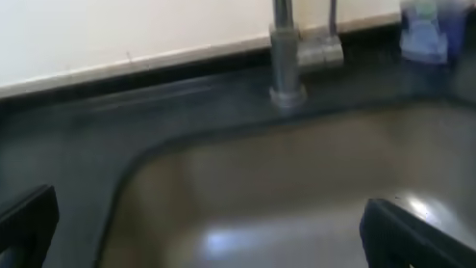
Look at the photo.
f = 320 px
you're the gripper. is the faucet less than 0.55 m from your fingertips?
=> Yes.
